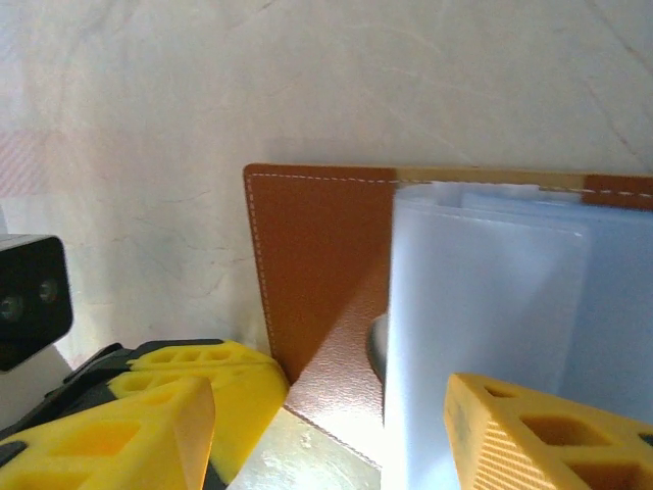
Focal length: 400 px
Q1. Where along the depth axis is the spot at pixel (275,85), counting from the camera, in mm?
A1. Somewhere near 137 millimetres.

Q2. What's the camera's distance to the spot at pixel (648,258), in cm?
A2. Looks like 7.3 centimetres.

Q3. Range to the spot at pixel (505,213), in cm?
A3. Looks like 8.7 centimetres.

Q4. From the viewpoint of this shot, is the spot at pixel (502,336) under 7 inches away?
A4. yes

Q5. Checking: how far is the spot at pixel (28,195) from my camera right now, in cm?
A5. I'd estimate 39.1 centimetres.

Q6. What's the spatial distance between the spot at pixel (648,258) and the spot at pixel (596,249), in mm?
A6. Just about 8 millimetres.

